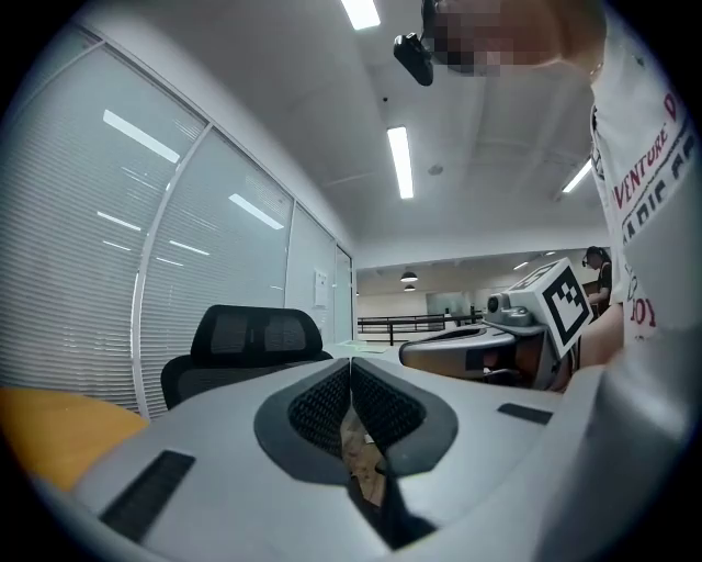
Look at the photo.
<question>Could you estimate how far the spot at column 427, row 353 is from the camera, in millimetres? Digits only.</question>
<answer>133</answer>
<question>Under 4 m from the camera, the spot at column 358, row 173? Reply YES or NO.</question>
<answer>YES.</answer>
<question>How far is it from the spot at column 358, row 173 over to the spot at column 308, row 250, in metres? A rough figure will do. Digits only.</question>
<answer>1.42</answer>
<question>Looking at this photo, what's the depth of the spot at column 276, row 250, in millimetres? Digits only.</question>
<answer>1389</answer>
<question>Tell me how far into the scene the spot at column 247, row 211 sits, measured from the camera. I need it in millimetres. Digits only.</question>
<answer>1089</answer>
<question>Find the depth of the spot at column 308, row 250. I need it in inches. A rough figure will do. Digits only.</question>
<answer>75</answer>
